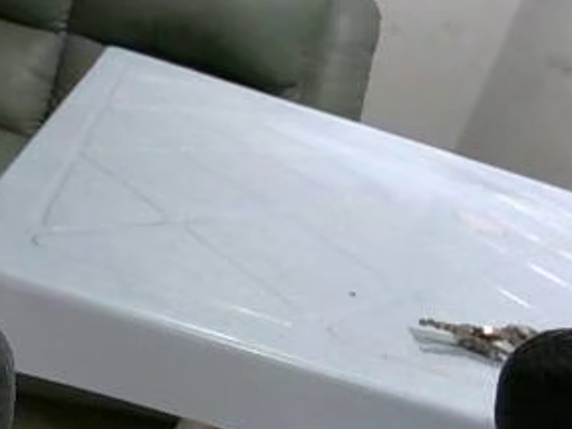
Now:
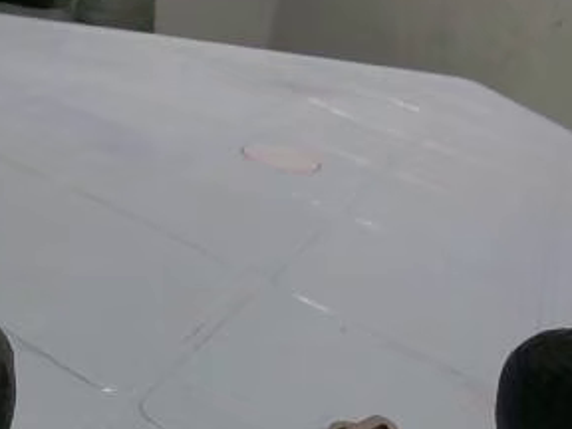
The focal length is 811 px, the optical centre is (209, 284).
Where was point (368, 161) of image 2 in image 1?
[540, 239]
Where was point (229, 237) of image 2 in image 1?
[452, 251]
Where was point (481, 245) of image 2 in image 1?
out of view
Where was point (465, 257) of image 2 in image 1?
out of view
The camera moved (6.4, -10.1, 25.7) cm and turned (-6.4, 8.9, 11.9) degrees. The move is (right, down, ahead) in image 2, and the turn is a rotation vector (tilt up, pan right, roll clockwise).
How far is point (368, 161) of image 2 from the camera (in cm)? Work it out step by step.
Same point in image 1: (540, 239)
Lens distortion: small
With the camera's turn undone = (540, 239) rotated by (6.4, -8.9, -11.9) degrees = (381, 99)
Disparity in y = 99 - 161 = -62 px
Pixels from centre = 99 - 284 = -185 px
Depth = (focal length * move down - pixels from centre * move ahead) / disparity = (811 * (-10.1) - (-185) * 25.7) / (-62) = (-8191.1 - (-4754.5)) / (-62) = -3436.6 / (-62) = 55.4 cm
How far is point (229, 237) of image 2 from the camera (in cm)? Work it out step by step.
Same point in image 1: (452, 251)
Lens distortion: small
With the camera's turn undone = (452, 251) rotated by (6.4, -8.9, -11.9) degrees = (302, 127)
Disparity in y = 127 - 237 = -110 px
Pixels from centre = 127 - 284 = -157 px
Depth = (focal length * move down - pixels from centre * move ahead) / disparity = (811 * (-10.1) - (-157) * 25.7) / (-110) = (-8191.1 - (-4034.9)) / (-110) = -4156.2 / (-110) = 37.8 cm
